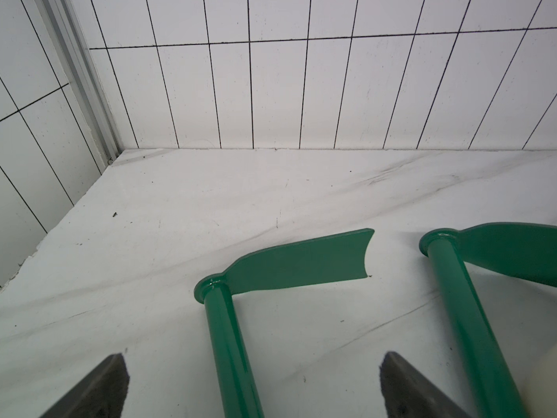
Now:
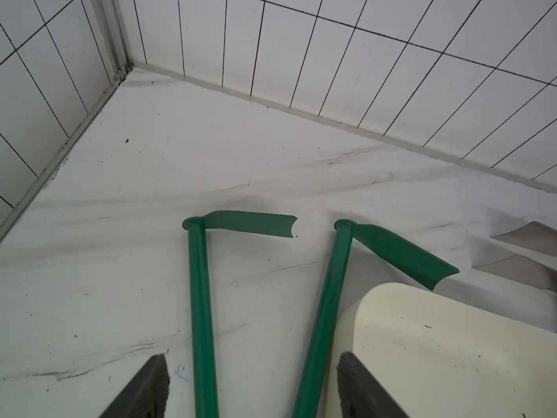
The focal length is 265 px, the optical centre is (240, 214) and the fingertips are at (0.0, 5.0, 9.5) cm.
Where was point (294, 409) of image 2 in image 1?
out of view
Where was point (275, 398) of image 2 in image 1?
out of view
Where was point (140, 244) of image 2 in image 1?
[132, 343]
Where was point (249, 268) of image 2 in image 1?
[315, 344]
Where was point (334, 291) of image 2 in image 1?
[482, 340]
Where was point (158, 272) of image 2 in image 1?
[166, 385]
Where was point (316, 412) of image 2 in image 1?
out of view
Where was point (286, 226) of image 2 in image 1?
[358, 251]
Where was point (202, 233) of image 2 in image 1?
[226, 298]
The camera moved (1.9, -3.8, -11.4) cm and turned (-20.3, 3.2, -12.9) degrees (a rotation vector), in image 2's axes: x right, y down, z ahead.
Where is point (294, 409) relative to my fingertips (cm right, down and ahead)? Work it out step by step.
Same point in image 1: out of view, so can't triangulate
Estimated depth ≈ 25.6 cm
Right of the camera ≈ 5.1 cm
Down from the camera ≈ 17.7 cm
Offset = (right, down, depth) - fingertips = (5.1, 17.7, 25.6) - (0.0, 5.0, 9.5) = (5.1, 12.7, 16.1) cm
Is that point where the fingertips would close? no
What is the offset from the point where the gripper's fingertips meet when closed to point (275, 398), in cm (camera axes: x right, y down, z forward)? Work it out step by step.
Same point in image 1: out of view, so can't triangulate
Estimated depth ≈ 26.9 cm
Right of the camera ≈ 3.5 cm
Down from the camera ≈ 17.5 cm
Offset = (right, down, depth) - fingertips = (3.5, 17.5, 26.9) - (0.0, 5.0, 9.5) = (3.5, 12.5, 17.4) cm
Is that point where the fingertips would close? no
